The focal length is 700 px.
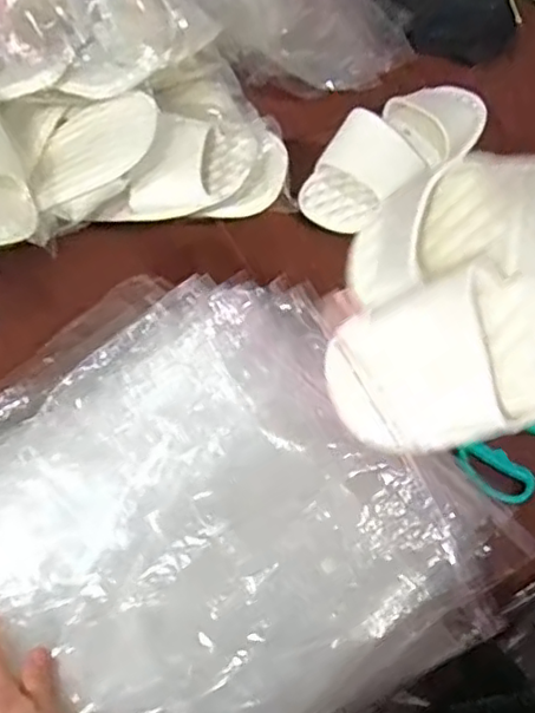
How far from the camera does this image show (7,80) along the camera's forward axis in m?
0.707

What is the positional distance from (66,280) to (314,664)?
47.1cm

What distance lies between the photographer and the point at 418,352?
50.5 centimetres

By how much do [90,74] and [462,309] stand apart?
44.4 cm

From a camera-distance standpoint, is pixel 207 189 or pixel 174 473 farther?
pixel 207 189

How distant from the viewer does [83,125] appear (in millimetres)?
743

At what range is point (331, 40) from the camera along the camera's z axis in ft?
3.152

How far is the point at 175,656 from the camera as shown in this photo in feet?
1.553

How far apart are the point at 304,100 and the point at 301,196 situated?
0.167 m

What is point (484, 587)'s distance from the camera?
0.530 metres

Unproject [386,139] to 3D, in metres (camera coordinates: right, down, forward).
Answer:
(0.133, -0.229, 0.801)

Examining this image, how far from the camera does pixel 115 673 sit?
47.8 cm

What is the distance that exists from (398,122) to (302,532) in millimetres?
533

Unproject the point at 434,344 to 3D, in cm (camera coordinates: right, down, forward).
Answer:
(11.9, -0.7, 49.7)

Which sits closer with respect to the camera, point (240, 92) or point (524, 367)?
point (524, 367)

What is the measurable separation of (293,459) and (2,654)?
26.1 centimetres

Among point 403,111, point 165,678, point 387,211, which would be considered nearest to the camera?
point 165,678

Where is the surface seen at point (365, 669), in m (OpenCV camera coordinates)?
(0.073, 0.235, 0.489)

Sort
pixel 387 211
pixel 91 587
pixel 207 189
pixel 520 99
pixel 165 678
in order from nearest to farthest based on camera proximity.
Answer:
1. pixel 165 678
2. pixel 91 587
3. pixel 387 211
4. pixel 207 189
5. pixel 520 99

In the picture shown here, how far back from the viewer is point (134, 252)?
2.549ft

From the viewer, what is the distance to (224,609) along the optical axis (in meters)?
0.499

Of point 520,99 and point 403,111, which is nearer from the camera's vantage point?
point 403,111

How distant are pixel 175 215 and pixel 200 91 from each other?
0.666 ft
